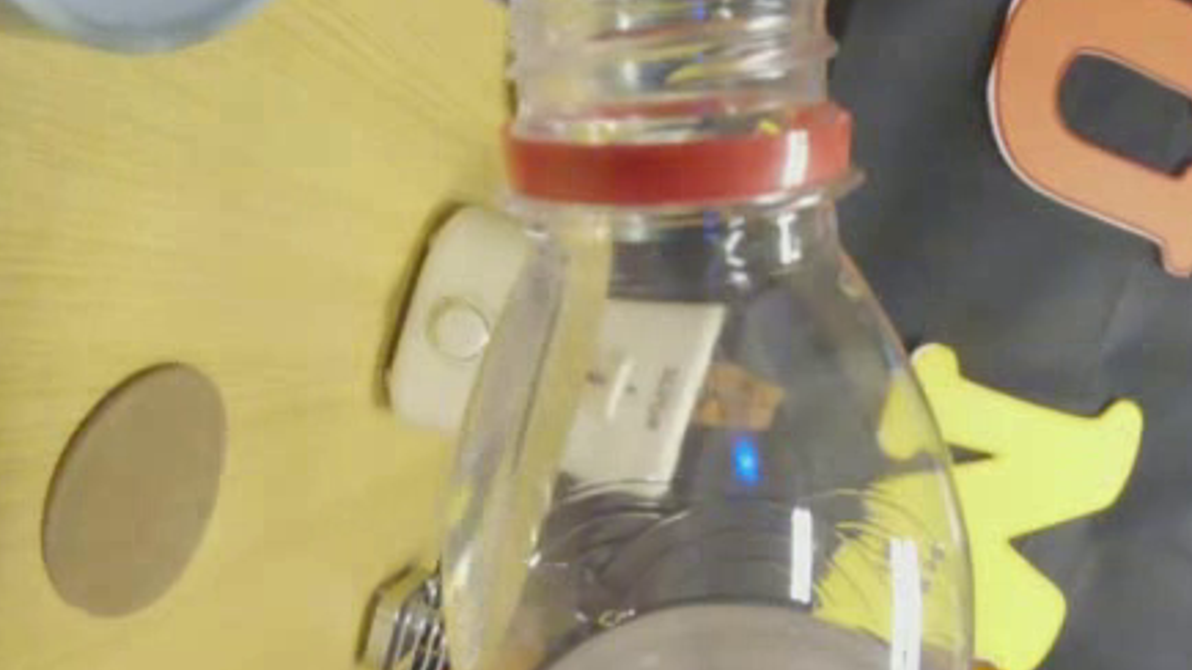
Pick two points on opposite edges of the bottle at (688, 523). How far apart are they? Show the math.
True span ≈ 5.5 cm
Edge pixels: (450, 535), (954, 510)
Apparent span = √((954 − 450)² + (535 − 510)²) = 505 px
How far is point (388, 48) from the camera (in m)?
0.42
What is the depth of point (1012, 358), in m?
0.85
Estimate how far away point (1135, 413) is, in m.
0.88
